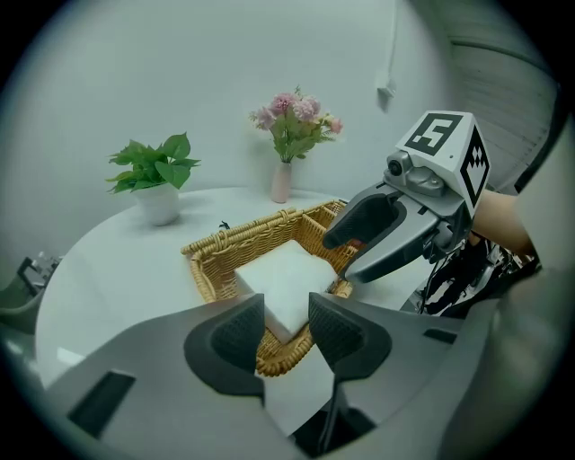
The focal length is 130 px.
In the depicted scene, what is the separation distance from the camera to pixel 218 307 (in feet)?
0.20

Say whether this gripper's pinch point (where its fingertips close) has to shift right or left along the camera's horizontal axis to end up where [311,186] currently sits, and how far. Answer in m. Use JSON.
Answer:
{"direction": "right", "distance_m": 0.107}

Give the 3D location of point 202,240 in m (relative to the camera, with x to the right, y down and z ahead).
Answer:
(-0.091, 0.012, 0.135)

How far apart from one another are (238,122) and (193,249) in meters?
0.43

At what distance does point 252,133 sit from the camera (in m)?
0.39

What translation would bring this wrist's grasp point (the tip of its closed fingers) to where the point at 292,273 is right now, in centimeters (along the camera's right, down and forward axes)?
(-0.1, -0.1, 4.6)

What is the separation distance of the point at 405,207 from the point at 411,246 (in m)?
0.04

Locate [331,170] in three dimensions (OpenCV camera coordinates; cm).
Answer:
(21.4, -27.8, 59.0)

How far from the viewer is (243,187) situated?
0.49m

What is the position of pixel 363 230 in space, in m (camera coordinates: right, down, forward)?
(0.100, 0.001, 0.164)

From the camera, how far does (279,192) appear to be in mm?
428

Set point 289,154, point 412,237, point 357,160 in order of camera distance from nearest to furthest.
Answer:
1. point 412,237
2. point 289,154
3. point 357,160

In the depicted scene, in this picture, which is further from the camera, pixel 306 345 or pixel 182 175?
pixel 182 175

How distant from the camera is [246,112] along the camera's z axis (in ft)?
1.13

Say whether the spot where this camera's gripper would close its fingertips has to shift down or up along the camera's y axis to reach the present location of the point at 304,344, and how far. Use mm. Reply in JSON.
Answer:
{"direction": "down", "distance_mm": 33}

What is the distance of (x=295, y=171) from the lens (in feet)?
1.75

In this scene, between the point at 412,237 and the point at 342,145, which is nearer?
the point at 412,237

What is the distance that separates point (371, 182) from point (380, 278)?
69.8cm

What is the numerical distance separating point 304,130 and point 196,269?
0.37 metres

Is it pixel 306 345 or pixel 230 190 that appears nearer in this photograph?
pixel 306 345

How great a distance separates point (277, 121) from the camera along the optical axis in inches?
10.35

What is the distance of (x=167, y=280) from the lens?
175 millimetres

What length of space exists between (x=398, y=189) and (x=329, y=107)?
51.5 centimetres

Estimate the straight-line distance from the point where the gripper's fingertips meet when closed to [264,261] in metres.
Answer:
0.07

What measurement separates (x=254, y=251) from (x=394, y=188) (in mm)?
197

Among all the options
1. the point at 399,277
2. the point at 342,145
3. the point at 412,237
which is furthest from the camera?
the point at 342,145

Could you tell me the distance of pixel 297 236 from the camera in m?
0.25
